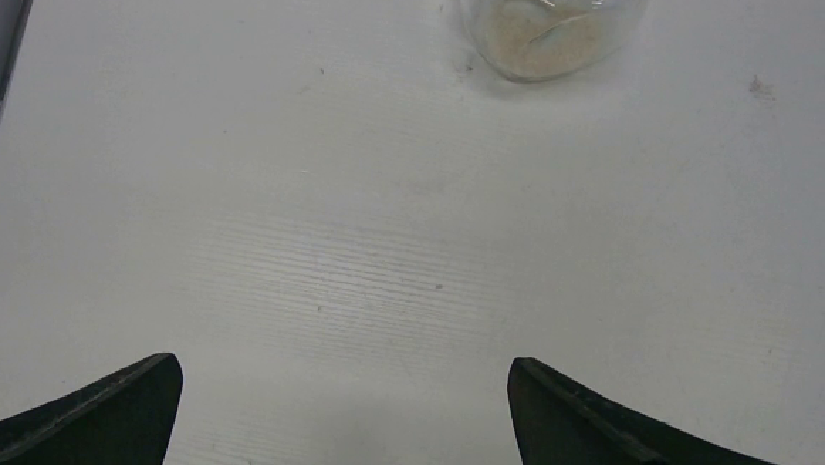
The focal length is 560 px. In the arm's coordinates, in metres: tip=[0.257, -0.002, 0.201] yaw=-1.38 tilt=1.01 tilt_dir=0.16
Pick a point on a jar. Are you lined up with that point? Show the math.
Jar: pixel (545, 13)
Where the gripper would land if it went straight down: (343, 373)
Offset right in the image ≈ 0.104 m
Offset up in the image ≈ 0.185 m
Image right, in the arm's axes = (cos(yaw), sin(yaw)) = (cos(-1.38), sin(-1.38)) = (0.190, -0.982)
Image up, in the arm's axes = (-sin(yaw), cos(yaw)) = (0.982, 0.190)
Move = offset right × image right + offset up × image up = 0.104 × (0.190, -0.982) + 0.185 × (0.982, 0.190) = (0.201, -0.067) m
Goal = tip + move = (0.257, -0.002) + (0.201, -0.067) = (0.458, -0.069) m
Distance to move = √(0.201² + (-0.067)²) = 0.212 m
Lined up (within 0.02 m)? 0.212 ≥ 0.02, so no
